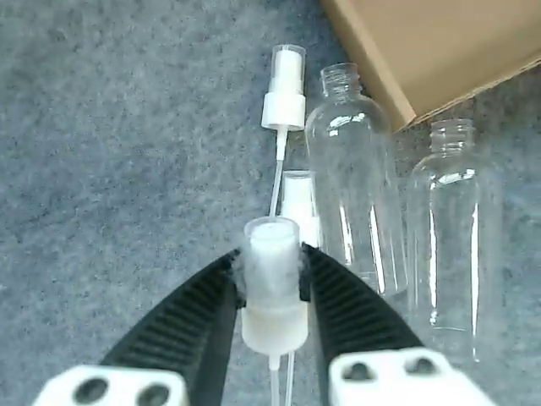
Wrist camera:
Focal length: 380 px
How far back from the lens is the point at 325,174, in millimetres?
210
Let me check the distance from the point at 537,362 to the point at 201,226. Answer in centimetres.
19.7
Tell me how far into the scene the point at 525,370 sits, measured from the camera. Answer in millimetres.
204
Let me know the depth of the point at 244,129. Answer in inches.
8.4
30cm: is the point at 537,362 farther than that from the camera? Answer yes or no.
No
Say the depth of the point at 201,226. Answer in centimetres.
22.3
